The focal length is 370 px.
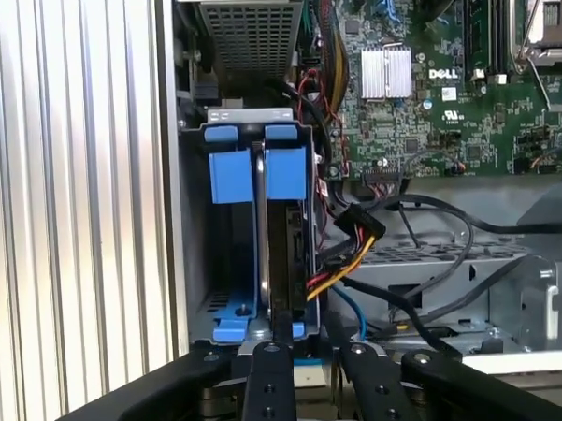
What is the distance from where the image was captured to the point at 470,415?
8.7cm

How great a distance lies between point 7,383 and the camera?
34.4 cm

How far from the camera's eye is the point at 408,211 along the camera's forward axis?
1.138 ft

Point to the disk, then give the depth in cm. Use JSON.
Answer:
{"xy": [281, 259], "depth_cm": 20.2}

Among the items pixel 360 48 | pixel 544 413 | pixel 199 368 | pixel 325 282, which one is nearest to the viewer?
pixel 544 413

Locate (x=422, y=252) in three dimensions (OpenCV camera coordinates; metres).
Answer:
(0.116, 0.034, 0.303)

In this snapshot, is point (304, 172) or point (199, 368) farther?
point (304, 172)

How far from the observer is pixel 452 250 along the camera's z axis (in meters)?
0.31

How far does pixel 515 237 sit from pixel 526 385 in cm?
15.0

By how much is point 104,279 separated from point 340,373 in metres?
0.30

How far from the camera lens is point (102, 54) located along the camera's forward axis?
13.40 inches

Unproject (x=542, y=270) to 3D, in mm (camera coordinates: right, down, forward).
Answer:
(145, 33, 203)

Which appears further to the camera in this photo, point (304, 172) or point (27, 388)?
point (27, 388)

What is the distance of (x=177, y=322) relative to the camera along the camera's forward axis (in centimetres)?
18.5

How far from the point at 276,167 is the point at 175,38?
0.08 meters

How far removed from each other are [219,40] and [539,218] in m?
0.27

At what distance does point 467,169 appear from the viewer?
0.34m

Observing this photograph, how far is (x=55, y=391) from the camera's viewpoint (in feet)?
1.14
